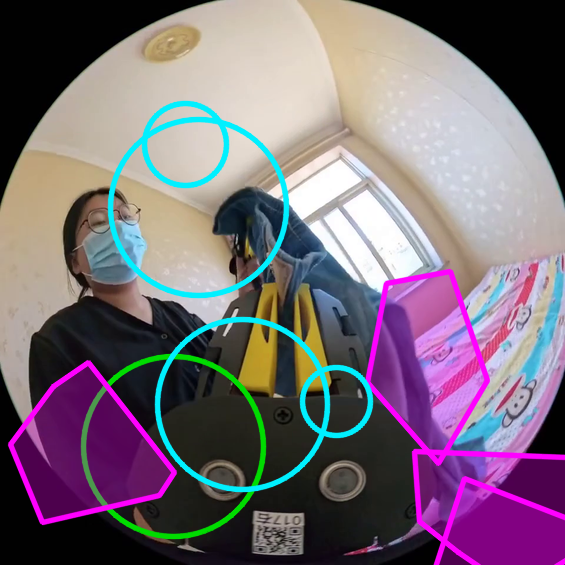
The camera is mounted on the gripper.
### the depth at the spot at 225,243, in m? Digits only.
1.99

